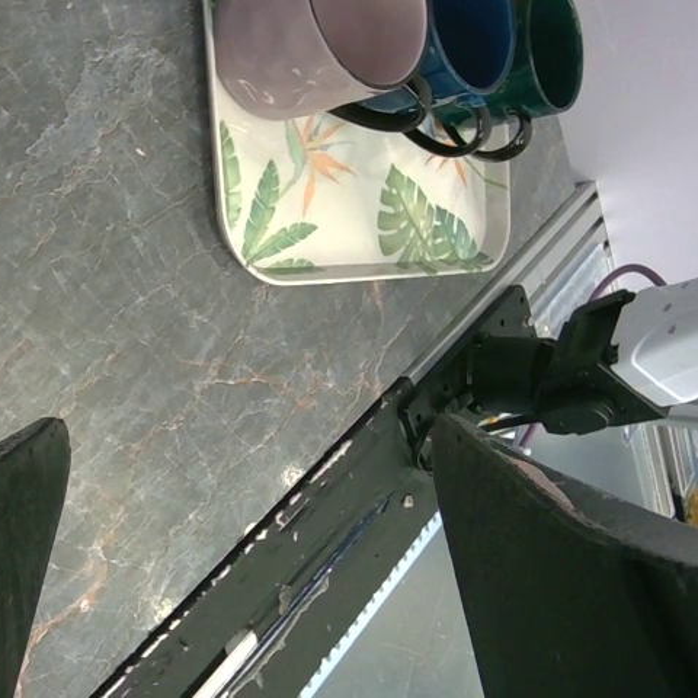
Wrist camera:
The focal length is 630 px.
**If the handle near column 375, row 119 is struck on the side facing toward the green mug near column 538, row 90, which way does it get knocked from the camera's view, left or right?**
Left.

**If the hand sits mid-frame, which side of it, right or left, has less room to spare because of the green mug near column 538, row 90?**
Right.

